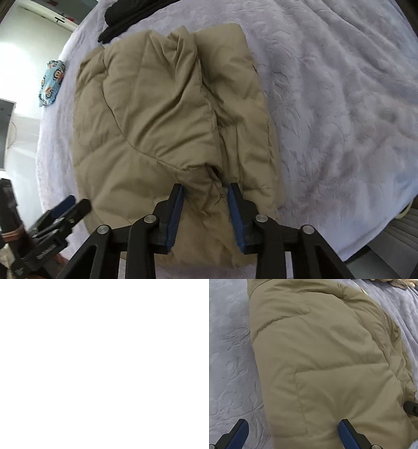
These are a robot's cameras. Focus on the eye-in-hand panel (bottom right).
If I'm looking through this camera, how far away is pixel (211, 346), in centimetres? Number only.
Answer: 19.6
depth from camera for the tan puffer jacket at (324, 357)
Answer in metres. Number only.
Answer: 0.133
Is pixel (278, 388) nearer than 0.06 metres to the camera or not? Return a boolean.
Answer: false
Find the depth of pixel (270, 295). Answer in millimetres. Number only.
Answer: 160
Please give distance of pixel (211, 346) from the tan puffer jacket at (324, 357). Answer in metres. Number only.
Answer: 0.211
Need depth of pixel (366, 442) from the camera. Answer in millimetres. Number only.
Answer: 74
